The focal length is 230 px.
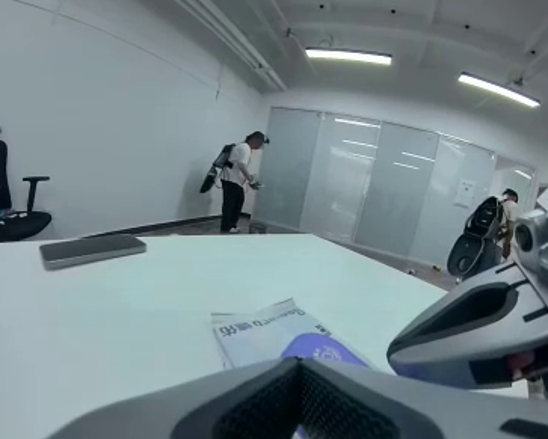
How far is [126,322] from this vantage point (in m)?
0.183

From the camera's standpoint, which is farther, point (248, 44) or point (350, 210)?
point (350, 210)

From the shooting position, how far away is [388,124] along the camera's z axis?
3749mm

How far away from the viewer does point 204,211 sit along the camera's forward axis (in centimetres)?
384.1

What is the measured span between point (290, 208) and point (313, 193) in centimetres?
55.4

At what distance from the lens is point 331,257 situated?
1.742 feet

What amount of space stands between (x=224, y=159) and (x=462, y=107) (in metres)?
4.224

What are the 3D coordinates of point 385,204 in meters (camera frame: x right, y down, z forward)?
(2.030, -0.315, 3.892)

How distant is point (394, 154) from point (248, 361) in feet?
14.471

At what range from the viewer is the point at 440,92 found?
3325mm

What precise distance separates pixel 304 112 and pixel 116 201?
11.715 feet

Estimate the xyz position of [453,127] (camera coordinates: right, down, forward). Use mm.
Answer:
(3151, -1771, 3312)

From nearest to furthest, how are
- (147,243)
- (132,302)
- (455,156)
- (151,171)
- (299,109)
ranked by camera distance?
1. (132,302)
2. (147,243)
3. (151,171)
4. (455,156)
5. (299,109)

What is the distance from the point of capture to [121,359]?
140mm

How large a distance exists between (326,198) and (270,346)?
428.9 cm

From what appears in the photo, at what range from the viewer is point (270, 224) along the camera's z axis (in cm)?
478.5

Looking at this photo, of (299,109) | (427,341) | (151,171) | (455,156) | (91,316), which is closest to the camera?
(427,341)

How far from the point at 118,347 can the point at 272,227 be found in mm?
4403

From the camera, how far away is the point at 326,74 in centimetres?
406.8

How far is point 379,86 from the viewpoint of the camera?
373.1 cm

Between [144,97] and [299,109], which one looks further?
[299,109]

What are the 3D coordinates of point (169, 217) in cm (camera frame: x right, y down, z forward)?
(-148.0, -4.4, 314.8)

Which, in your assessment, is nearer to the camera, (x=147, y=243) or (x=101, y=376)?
(x=101, y=376)
